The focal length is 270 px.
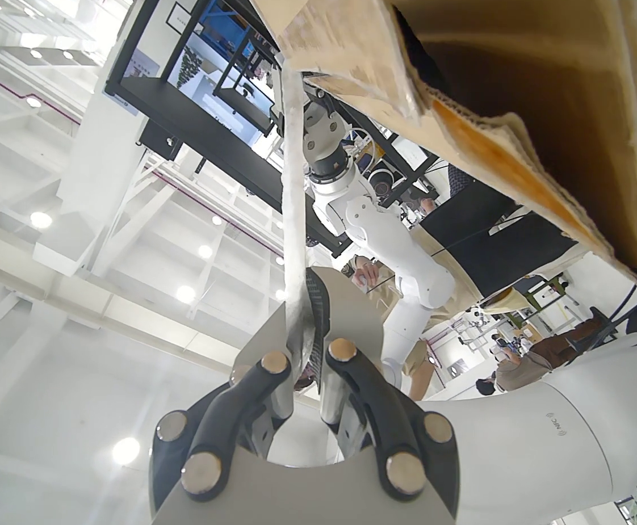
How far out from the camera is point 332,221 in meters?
0.492

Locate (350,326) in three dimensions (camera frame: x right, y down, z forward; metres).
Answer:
(0.010, 0.023, 0.093)

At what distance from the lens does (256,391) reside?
0.239 feet

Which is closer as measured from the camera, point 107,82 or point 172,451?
point 172,451

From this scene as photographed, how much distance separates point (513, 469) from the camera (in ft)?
1.293

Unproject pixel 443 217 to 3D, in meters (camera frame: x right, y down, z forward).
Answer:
(0.428, -0.147, 0.952)

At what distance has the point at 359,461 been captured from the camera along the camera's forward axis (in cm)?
5.9

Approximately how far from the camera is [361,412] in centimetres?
6.9

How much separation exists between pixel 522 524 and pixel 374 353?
547 millimetres

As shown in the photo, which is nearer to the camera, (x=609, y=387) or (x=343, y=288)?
(x=343, y=288)

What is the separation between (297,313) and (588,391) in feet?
1.948

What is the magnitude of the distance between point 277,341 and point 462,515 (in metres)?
0.487

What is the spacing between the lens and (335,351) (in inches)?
3.20

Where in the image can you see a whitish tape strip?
(294,173)

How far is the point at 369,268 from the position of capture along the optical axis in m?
1.145

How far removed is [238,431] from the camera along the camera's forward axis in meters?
0.063

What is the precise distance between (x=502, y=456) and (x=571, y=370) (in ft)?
0.700

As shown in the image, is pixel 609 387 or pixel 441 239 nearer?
pixel 609 387
